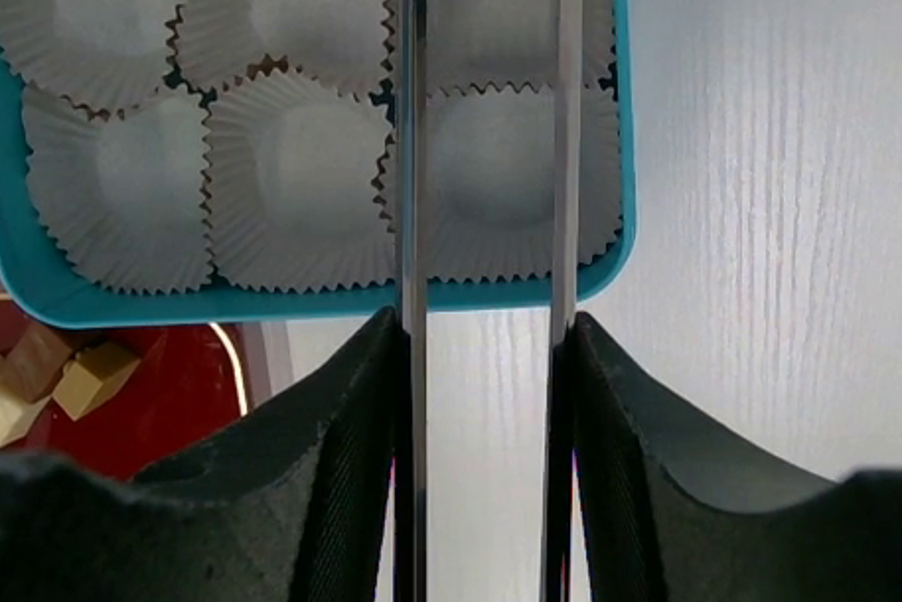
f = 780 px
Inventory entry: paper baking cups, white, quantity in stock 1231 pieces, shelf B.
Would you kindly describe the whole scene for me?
A blue tray holding ruffled white paper cups sits on a pale, wood-grained surface. To its lower left is a red container with a few tan and cream-coloured blocks in it. Two dark gripper fingers with thin metal-looking strips reach in from the bottom of the view.
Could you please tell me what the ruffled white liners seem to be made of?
Thin paper
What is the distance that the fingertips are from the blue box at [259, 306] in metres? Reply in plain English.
About 0.104m from the blue box at [259, 306].
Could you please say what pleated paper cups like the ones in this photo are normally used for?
Holding cupcakes or muffins
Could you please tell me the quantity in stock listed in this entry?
1231 pieces
